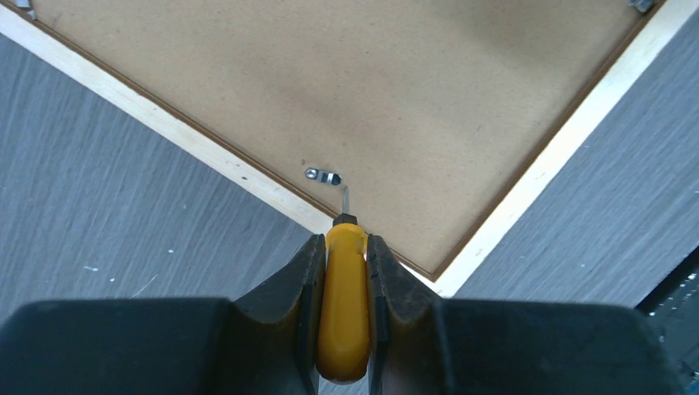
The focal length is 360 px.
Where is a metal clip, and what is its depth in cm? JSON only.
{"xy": [322, 175], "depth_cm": 22.2}
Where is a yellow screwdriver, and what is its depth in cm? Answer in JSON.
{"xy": [344, 313], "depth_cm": 9.7}
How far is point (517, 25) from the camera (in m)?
0.190
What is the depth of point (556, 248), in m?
0.228
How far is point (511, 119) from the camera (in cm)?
20.4
